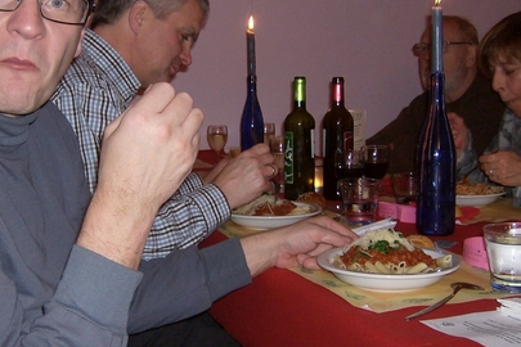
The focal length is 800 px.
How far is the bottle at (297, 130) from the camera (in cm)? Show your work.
Opposite edges: (297, 76), (297, 199)
Real span ≈ 30.0 cm
Span in the image = 199 − 76 = 123 px
Depth = focal length × real span / span in the image = 800 × 30.0 / 123 = 195.1 cm
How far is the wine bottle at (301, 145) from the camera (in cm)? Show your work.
Opposite edges: (297, 76), (297, 199)
Real span ≈ 30.0 cm
Span in the image = 199 − 76 = 123 px
Depth = focal length × real span / span in the image = 800 × 30.0 / 123 = 195.1 cm
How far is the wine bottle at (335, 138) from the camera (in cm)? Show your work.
Opposite edges: (337, 77), (337, 201)
Real span ≈ 30.7 cm
Span in the image = 201 − 77 = 124 px
Depth = focal length × real span / span in the image = 800 × 30.7 / 124 = 198.1 cm
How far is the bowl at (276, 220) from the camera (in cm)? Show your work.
Opposite edges: (232, 222), (320, 208)
Real span ≈ 17.7 cm
Span in the image = √((320 − 232)² + (222 − 208)²) = 89 px
Depth = focal length × real span / span in the image = 800 × 17.7 / 89 = 159.1 cm
